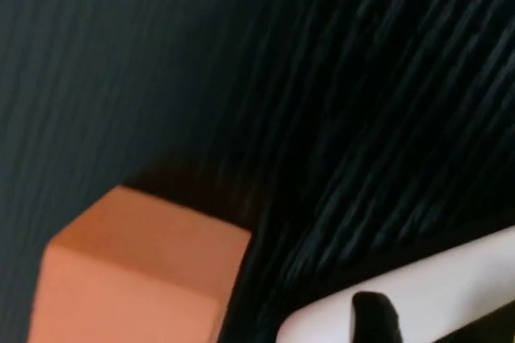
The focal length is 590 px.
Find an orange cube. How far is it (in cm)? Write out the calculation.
Pixel: (136, 280)
Endpoints: (39, 280), (216, 337)
Size in the image = sqrt((216 - 39)**2 + (337 - 280)**2) = 186 px
Physical size ~ 3.7 cm
Distance = focal length * physical size / size in the image = 590 * 3.7 / 186 = 11.7 cm
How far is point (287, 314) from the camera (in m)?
0.157
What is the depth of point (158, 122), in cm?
14.5
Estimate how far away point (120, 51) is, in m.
0.144
